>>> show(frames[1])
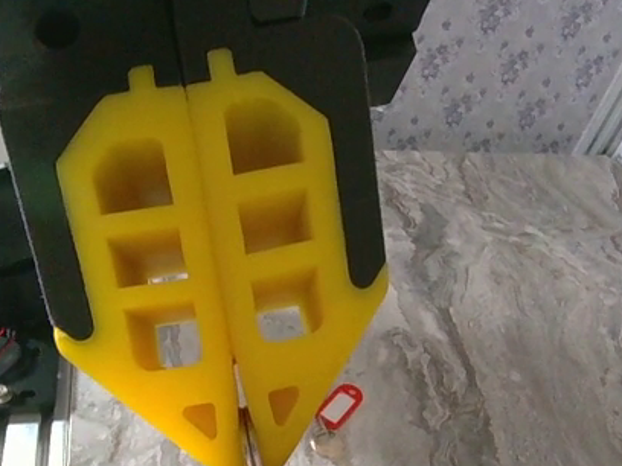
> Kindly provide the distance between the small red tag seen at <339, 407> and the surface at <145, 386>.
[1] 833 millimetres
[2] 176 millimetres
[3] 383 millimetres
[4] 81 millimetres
3
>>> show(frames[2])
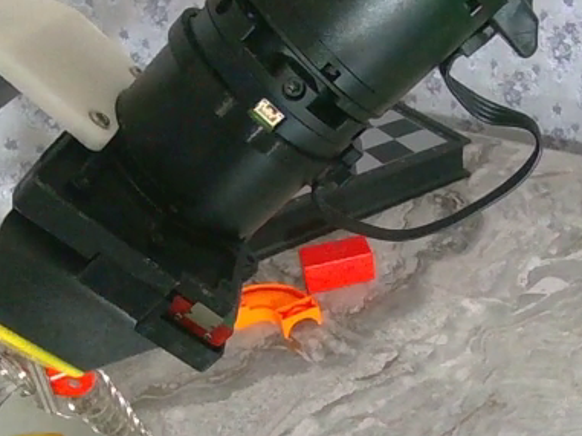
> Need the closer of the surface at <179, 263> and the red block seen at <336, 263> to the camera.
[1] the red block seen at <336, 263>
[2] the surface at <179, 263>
2
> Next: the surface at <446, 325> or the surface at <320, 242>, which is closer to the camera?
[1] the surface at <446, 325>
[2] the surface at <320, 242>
1
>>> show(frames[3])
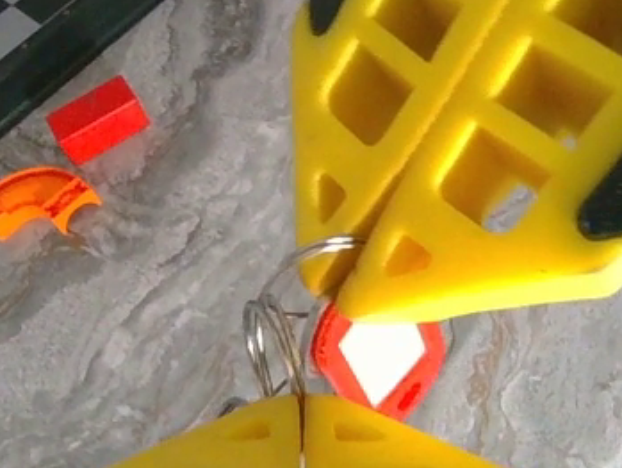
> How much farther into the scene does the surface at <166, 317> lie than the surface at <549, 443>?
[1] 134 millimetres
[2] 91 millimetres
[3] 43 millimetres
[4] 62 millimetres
4
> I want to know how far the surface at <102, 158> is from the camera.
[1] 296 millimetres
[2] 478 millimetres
2
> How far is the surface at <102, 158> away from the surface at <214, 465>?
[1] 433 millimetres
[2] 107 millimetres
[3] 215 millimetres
1
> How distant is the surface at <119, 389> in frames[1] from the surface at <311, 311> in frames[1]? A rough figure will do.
32 millimetres.
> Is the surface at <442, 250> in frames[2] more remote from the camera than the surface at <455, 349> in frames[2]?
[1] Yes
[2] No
1
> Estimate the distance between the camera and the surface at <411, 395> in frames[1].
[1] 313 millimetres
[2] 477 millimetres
2
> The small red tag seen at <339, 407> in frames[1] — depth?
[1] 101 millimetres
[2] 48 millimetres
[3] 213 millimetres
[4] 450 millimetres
4
